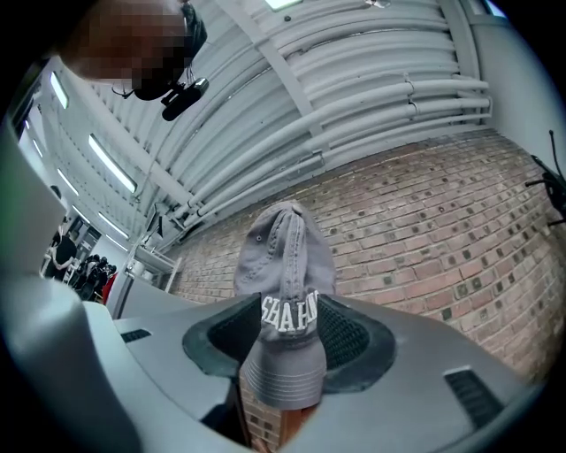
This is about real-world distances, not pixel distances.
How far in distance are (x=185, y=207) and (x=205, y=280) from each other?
3.357 feet

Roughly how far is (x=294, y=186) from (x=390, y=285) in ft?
3.424

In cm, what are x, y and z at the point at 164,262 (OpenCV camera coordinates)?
(-154.7, 44.1, 131.3)

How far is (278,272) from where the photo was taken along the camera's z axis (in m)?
0.140

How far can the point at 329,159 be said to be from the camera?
100.5cm

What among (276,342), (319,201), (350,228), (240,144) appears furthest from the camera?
(240,144)

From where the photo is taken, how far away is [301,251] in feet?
0.464

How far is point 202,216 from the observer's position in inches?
60.73

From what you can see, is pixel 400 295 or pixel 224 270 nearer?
pixel 400 295

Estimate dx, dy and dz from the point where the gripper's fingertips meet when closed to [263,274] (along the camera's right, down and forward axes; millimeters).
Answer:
(-20, 2, 43)

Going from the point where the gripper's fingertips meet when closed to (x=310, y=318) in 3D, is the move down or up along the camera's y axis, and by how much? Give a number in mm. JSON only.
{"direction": "down", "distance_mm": 36}

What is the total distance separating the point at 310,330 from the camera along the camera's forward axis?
107 mm

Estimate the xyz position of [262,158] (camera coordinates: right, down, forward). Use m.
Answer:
(-0.248, -0.717, 1.288)

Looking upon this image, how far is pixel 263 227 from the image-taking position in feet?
0.598

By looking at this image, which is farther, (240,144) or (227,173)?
(240,144)

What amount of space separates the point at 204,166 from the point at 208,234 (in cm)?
87.8

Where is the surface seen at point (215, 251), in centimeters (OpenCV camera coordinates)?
(-70.5, 24.1, 122.8)

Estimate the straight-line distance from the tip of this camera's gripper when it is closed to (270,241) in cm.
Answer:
7.3

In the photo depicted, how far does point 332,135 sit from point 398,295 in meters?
1.006

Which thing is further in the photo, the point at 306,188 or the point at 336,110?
the point at 306,188

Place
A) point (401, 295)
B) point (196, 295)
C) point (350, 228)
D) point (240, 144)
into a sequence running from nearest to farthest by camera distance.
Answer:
point (401, 295), point (350, 228), point (196, 295), point (240, 144)

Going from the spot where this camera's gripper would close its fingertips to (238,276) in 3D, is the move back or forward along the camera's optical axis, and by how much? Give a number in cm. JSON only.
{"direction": "forward", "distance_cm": 5.7}

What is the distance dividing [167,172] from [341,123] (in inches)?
90.30

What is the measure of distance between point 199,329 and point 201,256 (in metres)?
1.637

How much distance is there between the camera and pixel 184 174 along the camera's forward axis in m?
1.543

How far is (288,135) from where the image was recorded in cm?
85.3

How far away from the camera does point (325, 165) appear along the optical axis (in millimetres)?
1064
